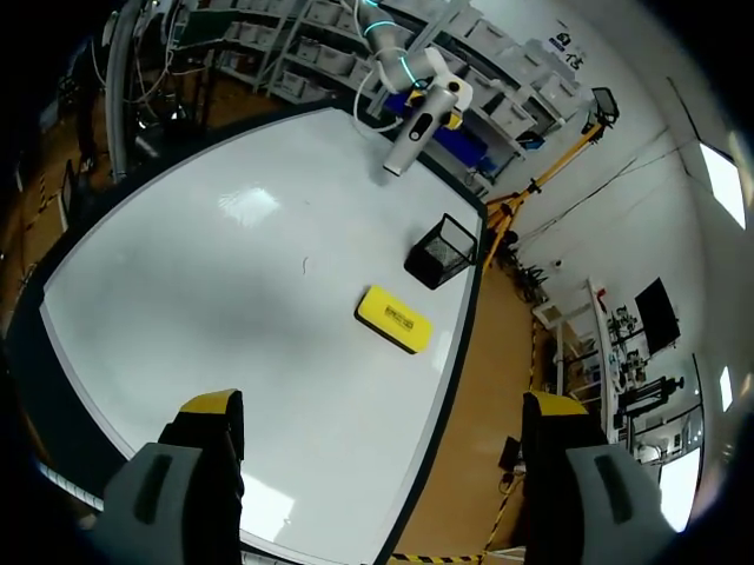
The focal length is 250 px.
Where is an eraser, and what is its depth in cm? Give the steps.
Position in the image: (395, 319)
Endpoints: (361, 297), (428, 343)
Size in pixels = √((428 − 361)² + (343 − 297)²) = 81 px
Actual size ≈ 11.4 cm
Depth = focal length × actual size / size in pixels = 250 × 11.4 / 81 = 35.2 cm
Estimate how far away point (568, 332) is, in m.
2.75
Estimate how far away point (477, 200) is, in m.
0.78
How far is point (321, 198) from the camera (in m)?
0.41
